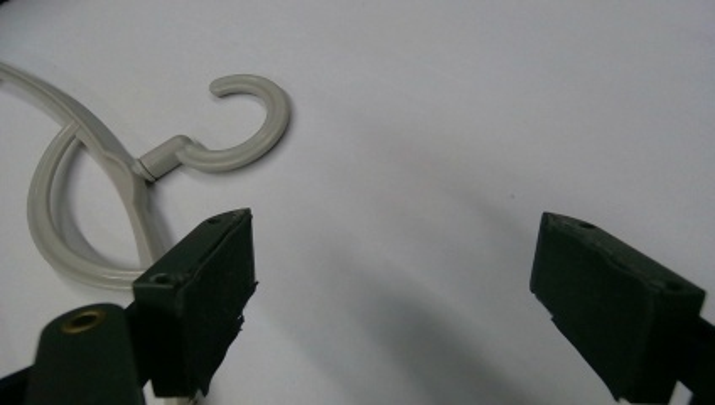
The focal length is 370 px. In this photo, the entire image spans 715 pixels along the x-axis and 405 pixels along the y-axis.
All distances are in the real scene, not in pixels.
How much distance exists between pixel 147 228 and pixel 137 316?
0.118m

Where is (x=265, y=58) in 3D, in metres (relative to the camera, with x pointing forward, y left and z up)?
(0.218, 0.054, 0.086)

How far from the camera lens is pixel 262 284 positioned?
0.503 ft

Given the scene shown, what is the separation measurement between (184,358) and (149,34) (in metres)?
0.252

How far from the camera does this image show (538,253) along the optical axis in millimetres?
93

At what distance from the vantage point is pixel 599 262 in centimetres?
7.2

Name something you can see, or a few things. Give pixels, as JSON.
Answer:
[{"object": "grey-white hanger", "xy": [103, 210]}]

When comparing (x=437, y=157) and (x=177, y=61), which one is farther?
(x=177, y=61)

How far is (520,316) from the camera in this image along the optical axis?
0.445 ft

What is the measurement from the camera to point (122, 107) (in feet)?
0.700

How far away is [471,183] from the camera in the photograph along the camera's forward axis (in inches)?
6.46

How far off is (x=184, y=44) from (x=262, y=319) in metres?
0.186

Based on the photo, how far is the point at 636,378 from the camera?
6.4 cm

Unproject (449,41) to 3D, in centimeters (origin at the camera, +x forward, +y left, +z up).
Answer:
(20.7, -5.3, 9.1)

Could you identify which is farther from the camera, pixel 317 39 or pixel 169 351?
pixel 317 39

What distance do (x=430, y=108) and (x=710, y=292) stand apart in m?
0.132

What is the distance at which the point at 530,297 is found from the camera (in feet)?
0.454
